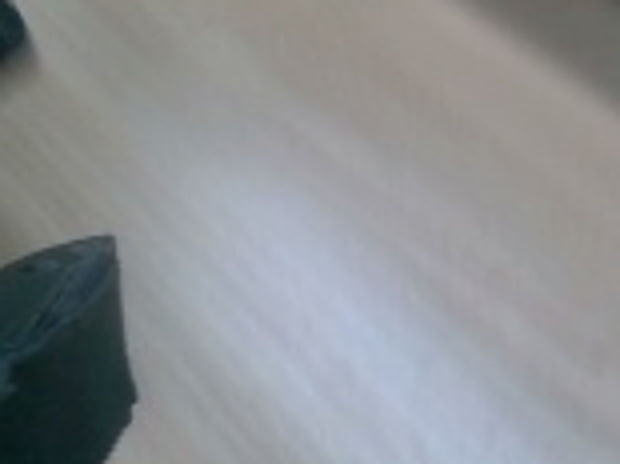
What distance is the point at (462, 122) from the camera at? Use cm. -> 25.5 centimetres.
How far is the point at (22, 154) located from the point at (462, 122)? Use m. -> 0.128 metres.
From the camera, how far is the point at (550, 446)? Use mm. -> 202 millimetres.
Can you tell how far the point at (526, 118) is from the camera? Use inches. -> 10.0 inches.
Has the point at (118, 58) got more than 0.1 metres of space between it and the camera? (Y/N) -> Y.
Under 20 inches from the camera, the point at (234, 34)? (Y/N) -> Y.
